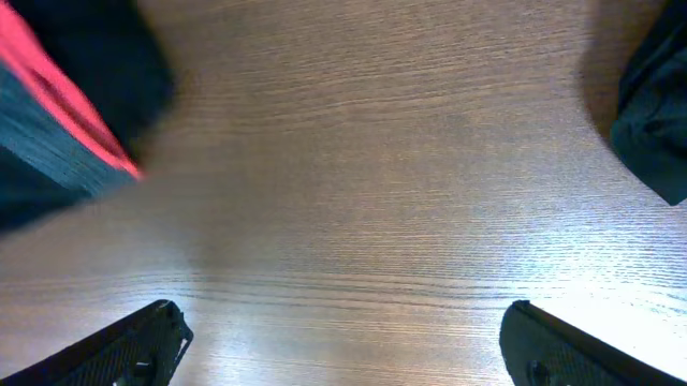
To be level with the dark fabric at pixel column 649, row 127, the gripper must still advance 155 millimetres.
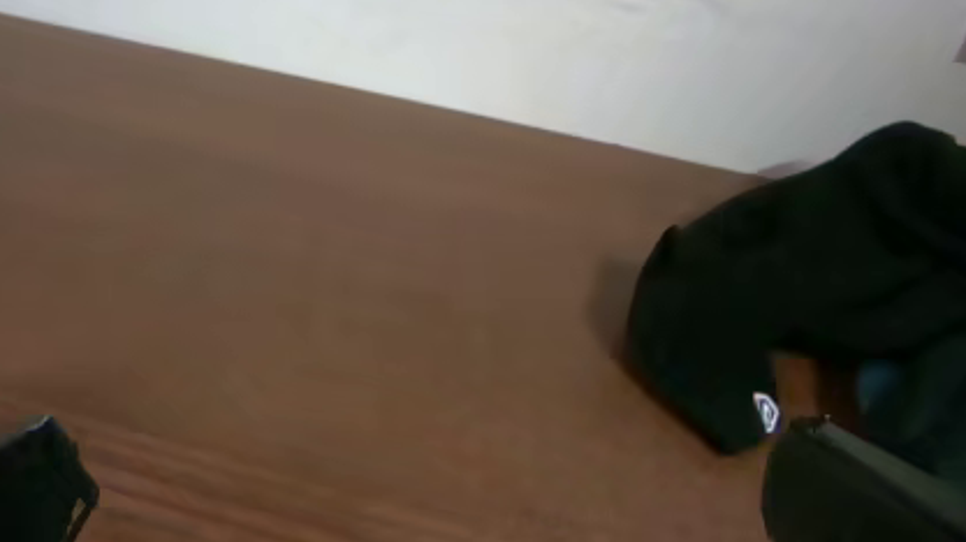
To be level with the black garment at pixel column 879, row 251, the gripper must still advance 286 millimetres.
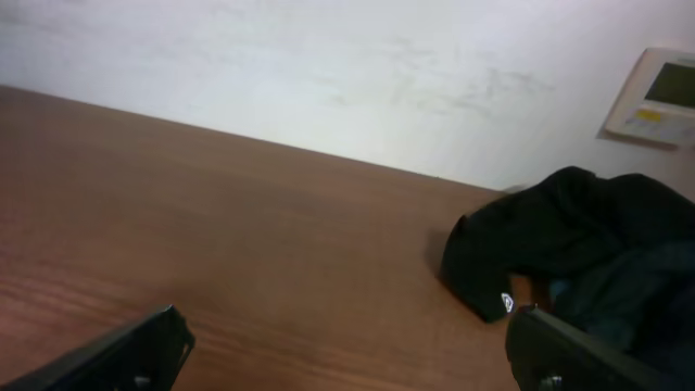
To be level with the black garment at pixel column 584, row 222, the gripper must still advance 281 millimetres.
